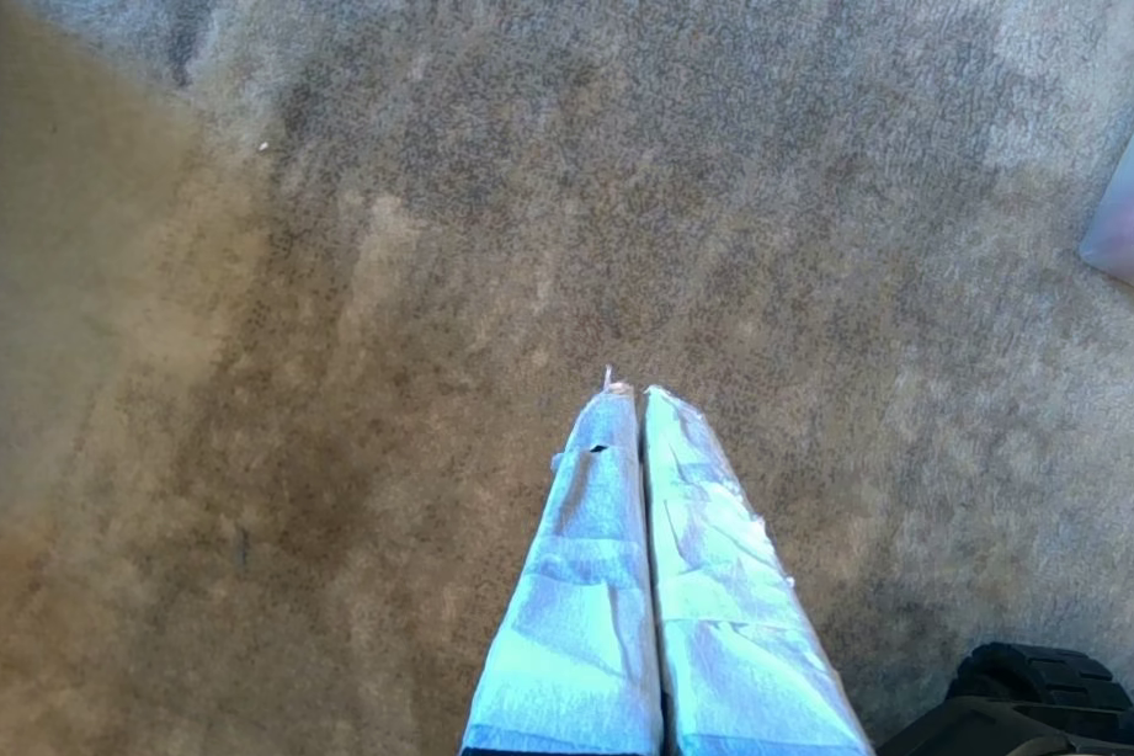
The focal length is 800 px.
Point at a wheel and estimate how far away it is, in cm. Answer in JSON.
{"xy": [1017, 672], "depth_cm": 51.6}
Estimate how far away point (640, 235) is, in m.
0.57
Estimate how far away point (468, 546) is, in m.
0.57
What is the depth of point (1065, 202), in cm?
57.8
